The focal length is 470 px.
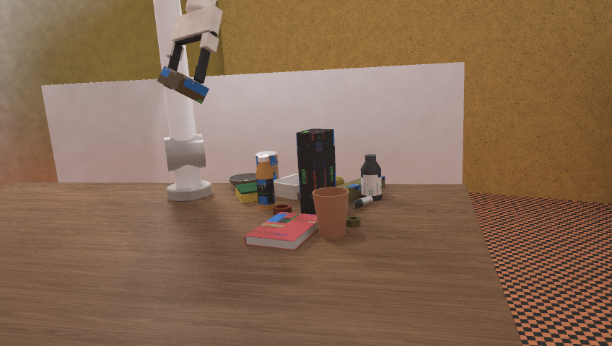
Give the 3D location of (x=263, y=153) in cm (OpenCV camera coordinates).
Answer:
(-13.0, -6.0, 141.2)

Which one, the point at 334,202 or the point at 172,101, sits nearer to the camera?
the point at 334,202

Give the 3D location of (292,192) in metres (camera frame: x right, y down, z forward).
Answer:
(-0.038, 0.055, 1.336)

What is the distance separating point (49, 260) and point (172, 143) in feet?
1.60

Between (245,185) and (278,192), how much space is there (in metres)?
0.10

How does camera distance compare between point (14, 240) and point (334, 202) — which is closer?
point (334, 202)

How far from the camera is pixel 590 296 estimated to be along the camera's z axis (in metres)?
2.17

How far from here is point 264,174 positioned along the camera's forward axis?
1230 millimetres

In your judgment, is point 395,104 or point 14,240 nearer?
point 14,240

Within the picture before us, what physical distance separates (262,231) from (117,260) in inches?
12.01

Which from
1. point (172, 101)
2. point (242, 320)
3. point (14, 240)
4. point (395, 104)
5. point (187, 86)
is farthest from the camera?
point (395, 104)

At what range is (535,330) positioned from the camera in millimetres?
1932

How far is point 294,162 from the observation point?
1760 mm

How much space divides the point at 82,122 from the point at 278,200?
1.07 meters

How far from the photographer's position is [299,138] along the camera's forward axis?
45.46 inches

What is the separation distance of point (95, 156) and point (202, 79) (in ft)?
4.07

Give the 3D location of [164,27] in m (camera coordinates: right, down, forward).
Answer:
(-0.411, -0.424, 1.360)

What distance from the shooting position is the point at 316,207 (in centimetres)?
101.5

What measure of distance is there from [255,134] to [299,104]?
0.694ft

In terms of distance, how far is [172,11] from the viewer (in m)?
1.36

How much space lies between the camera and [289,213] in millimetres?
1144

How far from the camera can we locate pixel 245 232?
1089mm

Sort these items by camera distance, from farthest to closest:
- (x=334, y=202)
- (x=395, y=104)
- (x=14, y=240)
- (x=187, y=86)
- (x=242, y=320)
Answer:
(x=395, y=104), (x=14, y=240), (x=334, y=202), (x=187, y=86), (x=242, y=320)
